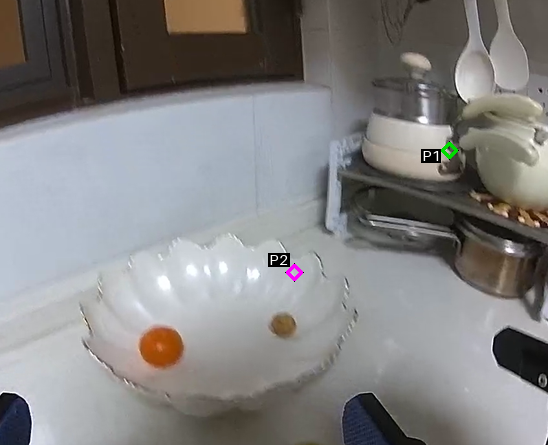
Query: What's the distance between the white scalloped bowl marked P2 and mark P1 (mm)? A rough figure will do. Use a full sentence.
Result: The distance separating the white scalloped bowl marked P2 and mark P1 is roughly 300 millimeters.
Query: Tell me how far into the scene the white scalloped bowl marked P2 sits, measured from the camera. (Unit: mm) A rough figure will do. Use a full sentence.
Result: The z-distance from the camera to the white scalloped bowl marked P2 is 479 millimeters.
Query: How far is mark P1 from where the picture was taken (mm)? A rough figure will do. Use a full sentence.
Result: The camera is separated from mark P1 by 547 millimeters.
